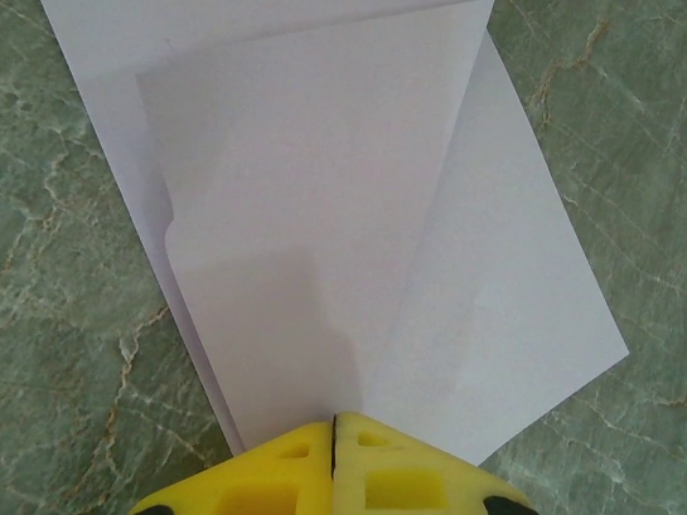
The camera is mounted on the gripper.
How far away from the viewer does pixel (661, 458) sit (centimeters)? 12.5cm
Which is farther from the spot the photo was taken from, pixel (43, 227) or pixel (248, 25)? pixel (248, 25)
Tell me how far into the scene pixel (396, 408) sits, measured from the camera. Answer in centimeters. 10.1cm
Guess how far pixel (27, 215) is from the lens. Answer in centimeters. 8.2cm
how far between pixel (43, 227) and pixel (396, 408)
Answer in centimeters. 7.4cm
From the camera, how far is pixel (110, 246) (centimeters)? 8.6cm
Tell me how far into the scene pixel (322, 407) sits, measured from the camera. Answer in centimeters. 9.5cm
